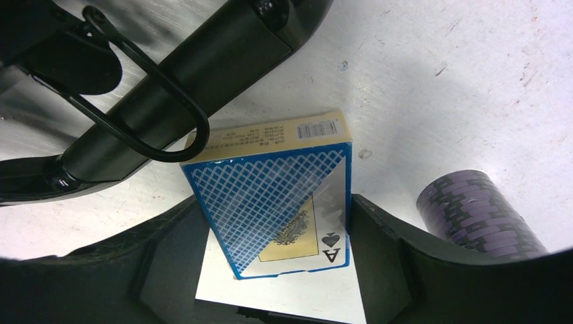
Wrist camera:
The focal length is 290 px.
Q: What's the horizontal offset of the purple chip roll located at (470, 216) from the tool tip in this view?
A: 0.087m right
